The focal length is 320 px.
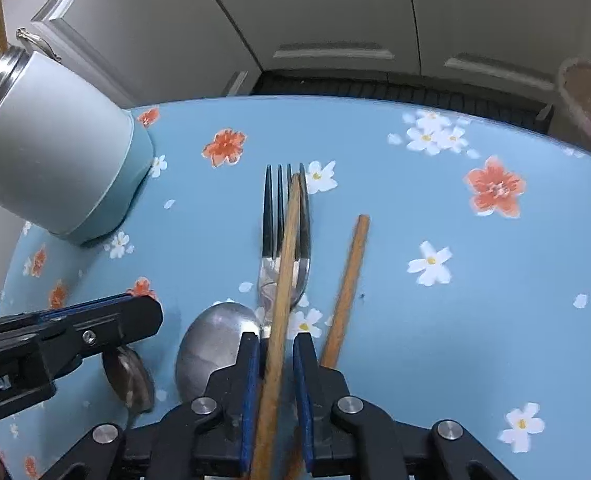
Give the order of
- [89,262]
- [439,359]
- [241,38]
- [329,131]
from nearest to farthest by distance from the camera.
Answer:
[439,359] → [329,131] → [89,262] → [241,38]

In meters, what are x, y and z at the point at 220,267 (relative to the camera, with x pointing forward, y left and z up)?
(0.156, 0.037, -0.014)

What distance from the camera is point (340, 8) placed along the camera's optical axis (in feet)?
1.919

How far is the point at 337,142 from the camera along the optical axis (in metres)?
0.159

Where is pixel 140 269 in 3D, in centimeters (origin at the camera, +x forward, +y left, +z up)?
(17.4, 9.1, -1.7)

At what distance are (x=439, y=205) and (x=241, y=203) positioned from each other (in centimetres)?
9.7

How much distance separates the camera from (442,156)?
0.139 metres

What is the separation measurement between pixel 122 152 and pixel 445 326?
0.199 meters

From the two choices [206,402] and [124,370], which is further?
[124,370]

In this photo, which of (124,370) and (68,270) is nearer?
(124,370)

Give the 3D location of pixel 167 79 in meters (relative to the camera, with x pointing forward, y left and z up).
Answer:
(0.592, 0.266, 0.350)

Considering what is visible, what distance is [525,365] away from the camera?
3.80 inches

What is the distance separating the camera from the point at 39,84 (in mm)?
117

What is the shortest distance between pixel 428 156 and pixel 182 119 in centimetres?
16.6

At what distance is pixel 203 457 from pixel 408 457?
0.049 metres

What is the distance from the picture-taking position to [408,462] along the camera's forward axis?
6.1cm

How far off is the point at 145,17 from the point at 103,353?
64.9 cm

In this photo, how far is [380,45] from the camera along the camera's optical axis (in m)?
0.657

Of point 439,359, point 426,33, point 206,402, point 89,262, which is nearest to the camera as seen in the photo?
point 206,402

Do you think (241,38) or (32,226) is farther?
(241,38)

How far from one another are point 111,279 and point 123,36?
1.776 ft

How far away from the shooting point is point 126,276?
176 millimetres

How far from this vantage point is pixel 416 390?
0.109 m
